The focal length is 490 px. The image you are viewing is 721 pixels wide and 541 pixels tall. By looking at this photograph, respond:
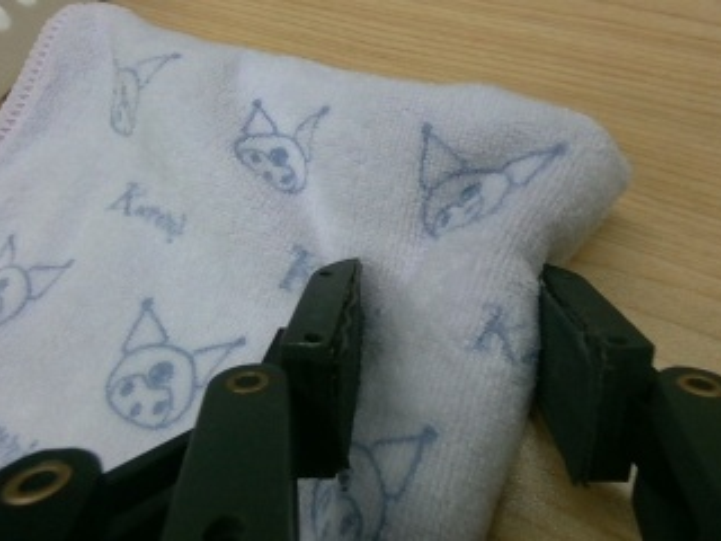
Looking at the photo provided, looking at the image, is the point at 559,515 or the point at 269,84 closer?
the point at 559,515

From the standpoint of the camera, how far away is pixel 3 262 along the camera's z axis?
130 mm

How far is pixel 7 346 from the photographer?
11.7cm

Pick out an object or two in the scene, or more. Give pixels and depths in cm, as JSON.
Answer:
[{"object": "towel", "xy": [149, 226], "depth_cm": 12.2}]

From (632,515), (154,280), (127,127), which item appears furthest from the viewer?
(127,127)

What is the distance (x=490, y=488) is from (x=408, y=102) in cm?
6.9

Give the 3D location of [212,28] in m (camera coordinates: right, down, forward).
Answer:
(-0.058, -0.095, 0.197)

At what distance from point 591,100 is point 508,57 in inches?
1.21

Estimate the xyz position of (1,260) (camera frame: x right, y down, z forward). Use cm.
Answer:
(-9.0, -0.3, 13.0)

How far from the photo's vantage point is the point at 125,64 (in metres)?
0.137

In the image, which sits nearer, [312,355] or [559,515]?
[312,355]

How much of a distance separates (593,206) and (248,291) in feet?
0.212

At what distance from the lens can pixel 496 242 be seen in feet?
0.265

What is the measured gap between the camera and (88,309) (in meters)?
0.116

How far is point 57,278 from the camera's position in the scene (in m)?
0.122

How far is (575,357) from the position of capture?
0.069m

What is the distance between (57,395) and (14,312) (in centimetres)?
2.7

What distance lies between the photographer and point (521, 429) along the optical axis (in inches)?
3.11
